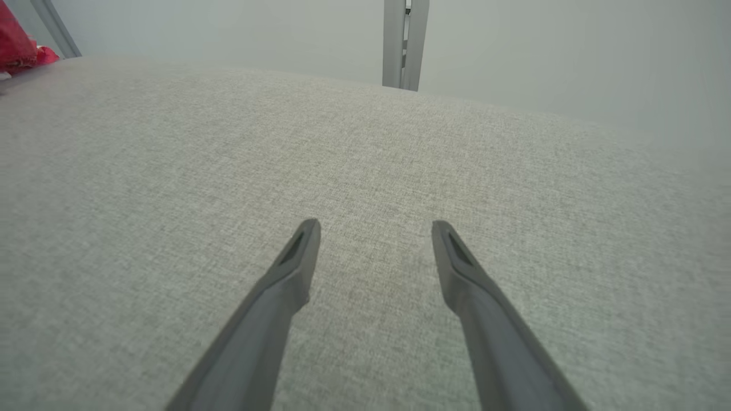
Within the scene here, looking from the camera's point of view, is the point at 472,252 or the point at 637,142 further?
the point at 637,142

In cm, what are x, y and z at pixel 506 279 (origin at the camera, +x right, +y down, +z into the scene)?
(5.9, 3.1, 11.6)

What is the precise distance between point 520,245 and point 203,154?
18.8 cm

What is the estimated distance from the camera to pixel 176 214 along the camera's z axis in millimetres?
141

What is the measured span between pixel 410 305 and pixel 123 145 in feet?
0.71

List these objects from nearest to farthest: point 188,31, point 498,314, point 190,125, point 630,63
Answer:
point 498,314, point 190,125, point 630,63, point 188,31

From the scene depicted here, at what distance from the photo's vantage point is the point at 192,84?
270 mm

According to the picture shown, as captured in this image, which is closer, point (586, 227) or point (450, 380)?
point (450, 380)

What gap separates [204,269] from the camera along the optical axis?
0.12 metres

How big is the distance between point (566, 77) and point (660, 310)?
49.7 cm

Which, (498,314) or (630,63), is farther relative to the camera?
(630,63)

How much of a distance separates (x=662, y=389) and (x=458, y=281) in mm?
83

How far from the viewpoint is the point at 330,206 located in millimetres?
144

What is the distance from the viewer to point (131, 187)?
6.17 inches

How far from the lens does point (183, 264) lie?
121mm

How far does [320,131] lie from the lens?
20.0 centimetres

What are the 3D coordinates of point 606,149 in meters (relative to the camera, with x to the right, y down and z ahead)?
(0.173, -0.040, 0.196)

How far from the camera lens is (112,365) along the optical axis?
0.308ft

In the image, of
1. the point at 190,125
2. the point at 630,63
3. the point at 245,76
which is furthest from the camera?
the point at 630,63

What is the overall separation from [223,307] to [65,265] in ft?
0.27

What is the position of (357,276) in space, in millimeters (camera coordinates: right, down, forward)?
(-3, 30, 116)

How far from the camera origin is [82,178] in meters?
0.16

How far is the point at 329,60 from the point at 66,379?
0.61 m
